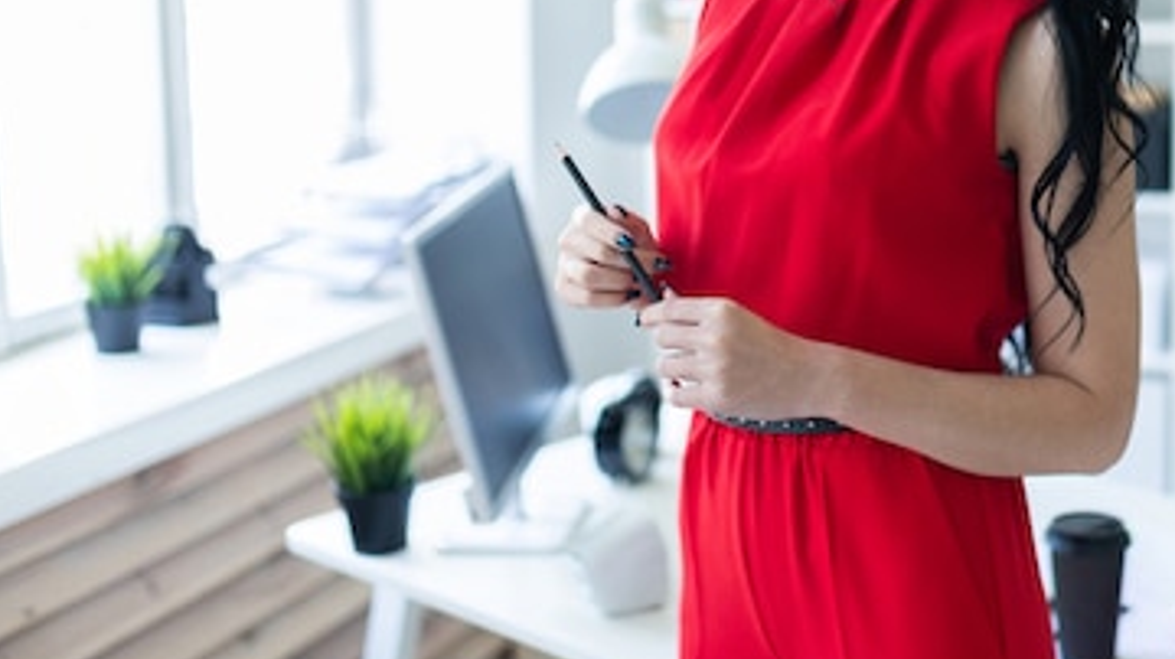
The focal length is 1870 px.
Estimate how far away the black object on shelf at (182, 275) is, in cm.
283.1
